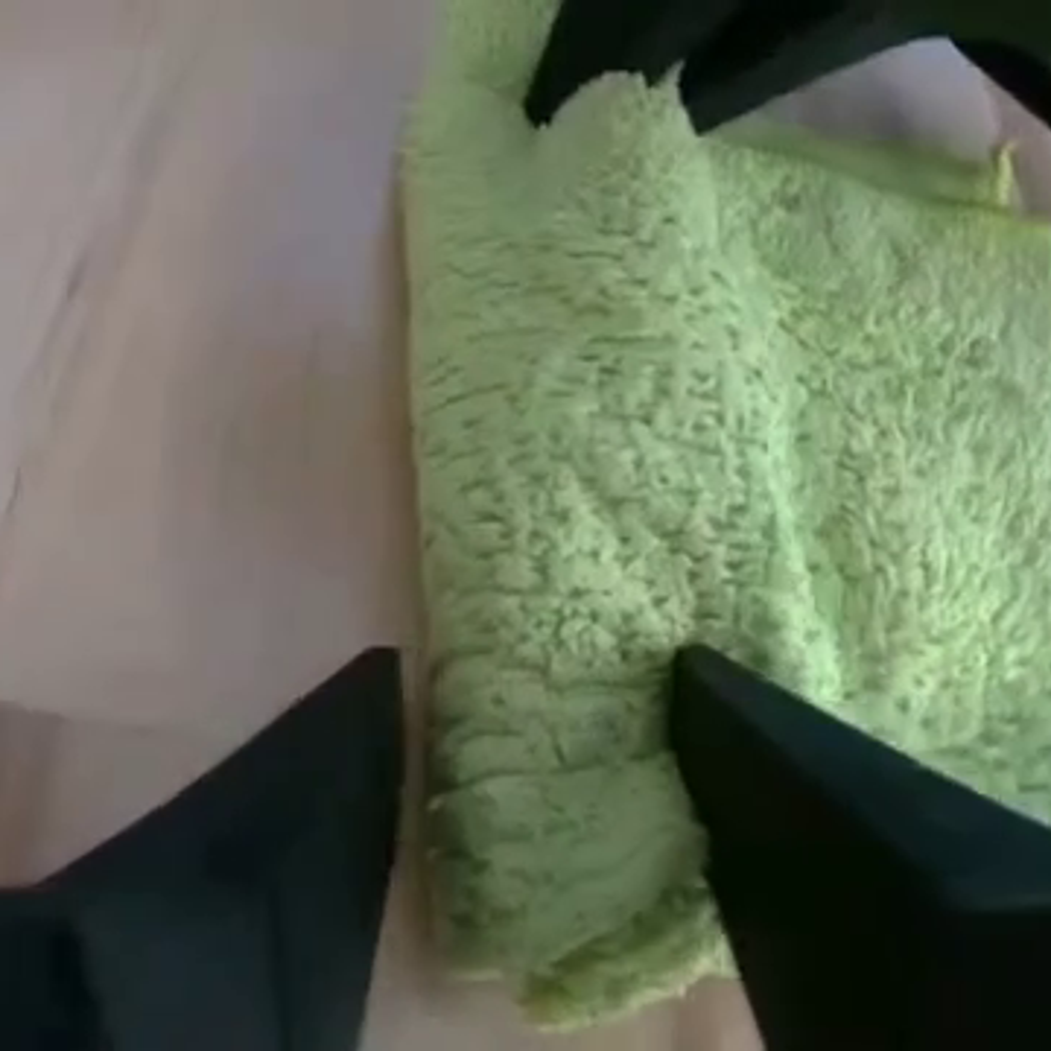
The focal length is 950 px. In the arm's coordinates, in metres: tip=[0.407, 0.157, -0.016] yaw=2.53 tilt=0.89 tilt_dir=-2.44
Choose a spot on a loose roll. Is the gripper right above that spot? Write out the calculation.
Loose roll: at (573, 526)
Where the gripper would land: (539, 690)
Error right in the picture ≈ 0.003 m
Error up in the picture ≈ 0.019 m
Picture right, in the arm's axes = (cos(yaw), sin(yaw)) = (cos(2.53), sin(2.53)) = (-0.819, 0.574)
Picture up, in the arm's axes = (-sin(yaw), cos(yaw)) = (-0.574, -0.819)
Move = error right × picture right + error up × picture up = 0.003 × (-0.819, 0.574) + 0.019 × (-0.574, -0.819) = (-0.013, -0.014) m
New position = tip + move = (0.407, 0.157) + (-0.013, -0.014) = (0.394, 0.143) m
Length of the move = √((-0.013)² + (-0.014)²) = 0.019 m
Lined up (within 0.02 m)? 0.019 < 0.02, so yes
